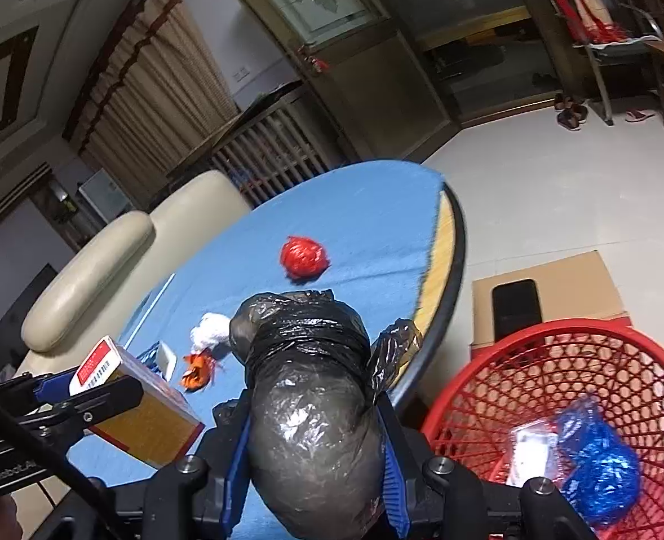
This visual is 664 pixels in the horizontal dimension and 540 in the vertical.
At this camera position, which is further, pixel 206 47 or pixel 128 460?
pixel 206 47

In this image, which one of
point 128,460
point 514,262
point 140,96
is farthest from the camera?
point 140,96

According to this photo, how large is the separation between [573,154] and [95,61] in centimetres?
435.0

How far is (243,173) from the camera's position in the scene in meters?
2.526

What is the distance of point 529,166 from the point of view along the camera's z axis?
1.514 metres

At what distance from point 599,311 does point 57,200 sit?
516.3cm

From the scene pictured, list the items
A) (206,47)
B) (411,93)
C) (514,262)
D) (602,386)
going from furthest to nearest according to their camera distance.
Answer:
(206,47) → (411,93) → (514,262) → (602,386)

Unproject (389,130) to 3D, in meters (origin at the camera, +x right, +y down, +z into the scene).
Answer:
(0.370, -0.892, 2.073)

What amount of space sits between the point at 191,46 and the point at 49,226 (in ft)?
9.624

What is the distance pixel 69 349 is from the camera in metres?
0.706

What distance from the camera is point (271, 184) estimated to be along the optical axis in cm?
253.4

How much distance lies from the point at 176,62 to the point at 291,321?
3432 mm

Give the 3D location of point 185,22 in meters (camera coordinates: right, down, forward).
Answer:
(-1.205, -2.207, 2.264)

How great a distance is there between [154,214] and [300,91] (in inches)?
58.95

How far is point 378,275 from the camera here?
375 mm

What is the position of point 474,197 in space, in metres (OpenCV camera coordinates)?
(0.696, -0.365, 1.572)

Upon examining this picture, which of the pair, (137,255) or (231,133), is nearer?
(137,255)

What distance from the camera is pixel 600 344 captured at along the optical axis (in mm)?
231

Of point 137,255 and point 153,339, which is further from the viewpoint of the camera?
point 137,255

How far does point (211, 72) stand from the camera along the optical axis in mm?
2607

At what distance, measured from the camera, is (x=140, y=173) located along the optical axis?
3706 millimetres

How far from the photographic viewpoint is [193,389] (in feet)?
1.319

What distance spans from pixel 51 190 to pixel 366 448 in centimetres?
513.7
